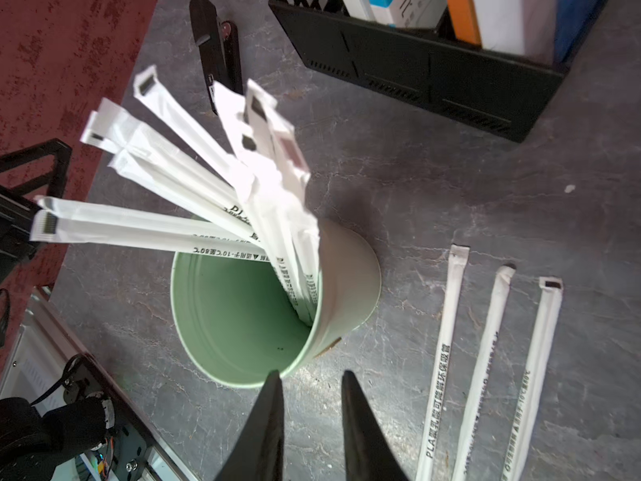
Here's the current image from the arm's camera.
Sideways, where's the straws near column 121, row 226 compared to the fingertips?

Left 104 millimetres.

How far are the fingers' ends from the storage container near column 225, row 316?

Approx. 120 millimetres.

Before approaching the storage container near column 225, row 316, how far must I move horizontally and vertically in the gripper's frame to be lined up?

Left 66 millimetres, then down 48 millimetres.

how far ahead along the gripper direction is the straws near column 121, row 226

Approx. 67 millimetres.

